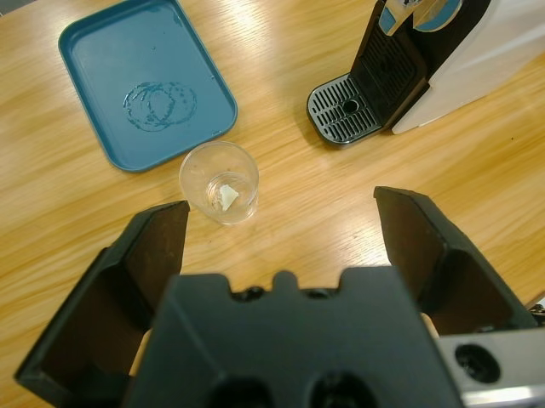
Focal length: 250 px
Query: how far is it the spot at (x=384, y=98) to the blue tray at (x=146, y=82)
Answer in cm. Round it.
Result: 30 cm
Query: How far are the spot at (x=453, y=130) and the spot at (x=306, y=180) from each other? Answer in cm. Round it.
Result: 22 cm
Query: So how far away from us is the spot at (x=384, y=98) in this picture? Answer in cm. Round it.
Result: 29 cm
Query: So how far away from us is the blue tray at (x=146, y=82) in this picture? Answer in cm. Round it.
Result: 33 cm
